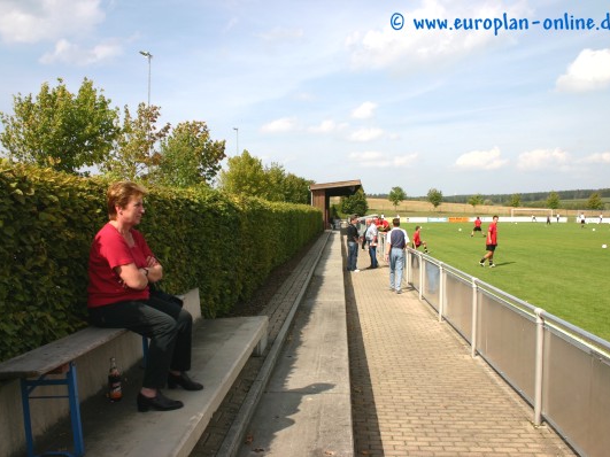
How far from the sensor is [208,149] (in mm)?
42034

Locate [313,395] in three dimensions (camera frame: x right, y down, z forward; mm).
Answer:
(83, 1741, 5117)

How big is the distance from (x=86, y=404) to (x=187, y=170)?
1419 inches

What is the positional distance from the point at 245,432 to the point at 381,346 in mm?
4578

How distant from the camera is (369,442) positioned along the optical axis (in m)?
4.73

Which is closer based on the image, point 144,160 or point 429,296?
point 429,296

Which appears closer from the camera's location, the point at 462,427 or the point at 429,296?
the point at 462,427

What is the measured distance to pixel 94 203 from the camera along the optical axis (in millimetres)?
4088

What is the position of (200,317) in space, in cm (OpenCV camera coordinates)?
(-154, 131, 722)

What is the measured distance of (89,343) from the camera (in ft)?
10.6

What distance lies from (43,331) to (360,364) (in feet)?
16.5

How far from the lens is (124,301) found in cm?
372

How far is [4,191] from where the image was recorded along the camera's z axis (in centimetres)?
296

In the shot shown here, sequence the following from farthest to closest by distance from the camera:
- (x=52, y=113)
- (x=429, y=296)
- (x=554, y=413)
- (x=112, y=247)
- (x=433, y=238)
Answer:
(x=433, y=238) > (x=52, y=113) > (x=429, y=296) > (x=554, y=413) > (x=112, y=247)

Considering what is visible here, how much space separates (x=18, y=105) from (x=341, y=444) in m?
29.2

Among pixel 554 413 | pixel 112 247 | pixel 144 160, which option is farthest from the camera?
pixel 144 160

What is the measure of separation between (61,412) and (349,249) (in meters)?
15.8

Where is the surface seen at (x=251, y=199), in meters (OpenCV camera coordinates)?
(-1.32, -0.71, 11.96)

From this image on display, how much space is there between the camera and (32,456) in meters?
3.02

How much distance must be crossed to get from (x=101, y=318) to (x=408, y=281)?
1237 cm

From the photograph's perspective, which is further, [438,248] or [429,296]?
[438,248]

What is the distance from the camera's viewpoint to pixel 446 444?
465 cm

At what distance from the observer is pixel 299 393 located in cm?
521
